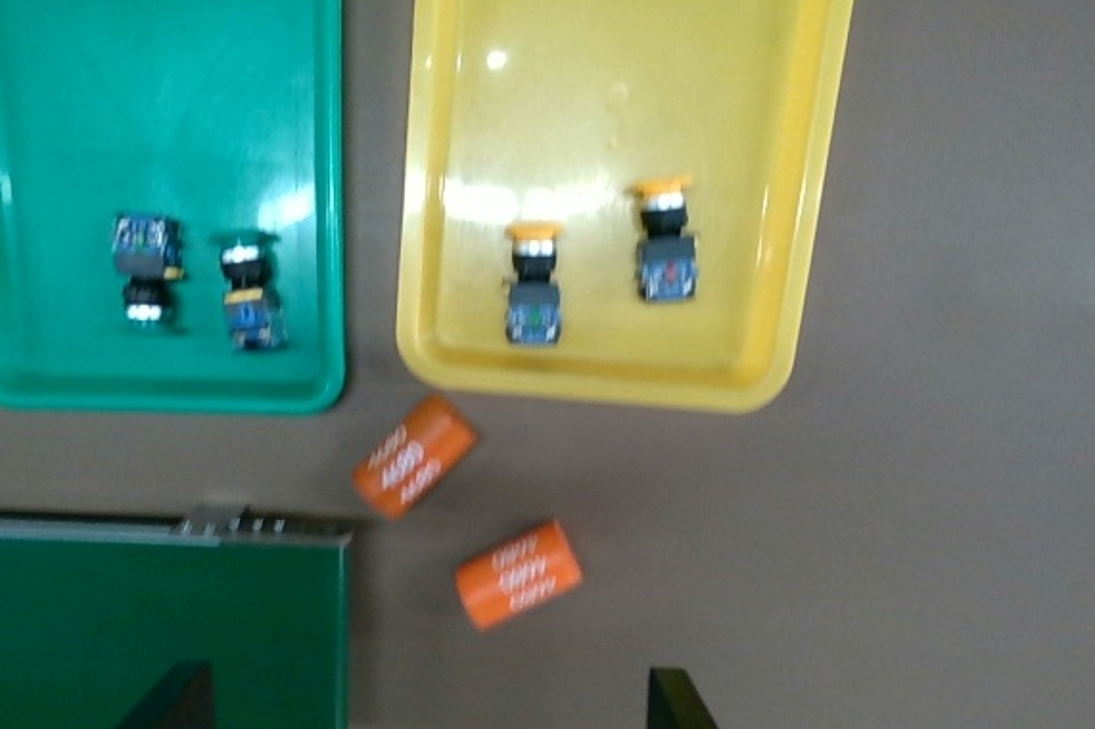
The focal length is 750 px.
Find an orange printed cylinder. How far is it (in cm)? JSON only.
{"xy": [530, 570], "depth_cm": 51.2}
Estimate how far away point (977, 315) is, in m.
0.510
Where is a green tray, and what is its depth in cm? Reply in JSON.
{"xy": [139, 81], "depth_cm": 47.9}
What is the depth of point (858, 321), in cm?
51.1
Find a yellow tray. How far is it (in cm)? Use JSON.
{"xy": [578, 75], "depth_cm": 47.8}
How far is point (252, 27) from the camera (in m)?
0.473
